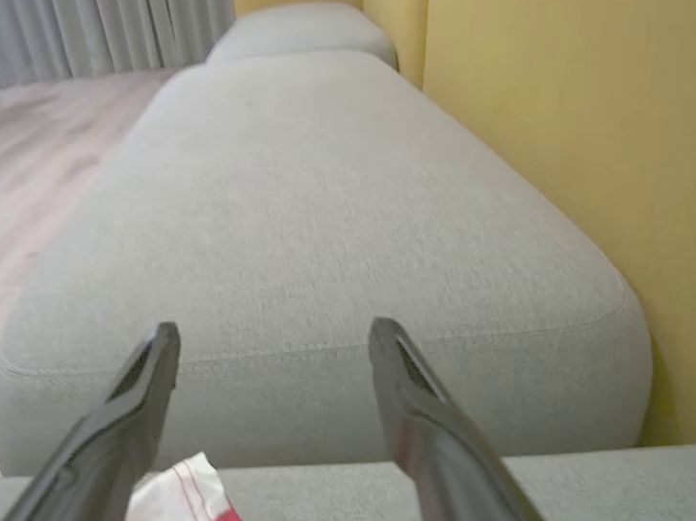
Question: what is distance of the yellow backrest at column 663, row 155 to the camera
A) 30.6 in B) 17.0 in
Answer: B

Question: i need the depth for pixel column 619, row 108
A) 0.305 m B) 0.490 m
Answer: B

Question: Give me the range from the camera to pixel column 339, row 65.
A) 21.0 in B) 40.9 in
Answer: B

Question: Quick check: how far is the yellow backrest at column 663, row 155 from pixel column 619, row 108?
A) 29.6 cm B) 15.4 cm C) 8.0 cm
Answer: C

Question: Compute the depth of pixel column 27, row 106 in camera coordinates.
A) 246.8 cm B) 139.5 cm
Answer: A

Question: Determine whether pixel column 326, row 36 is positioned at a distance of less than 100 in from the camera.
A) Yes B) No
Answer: A

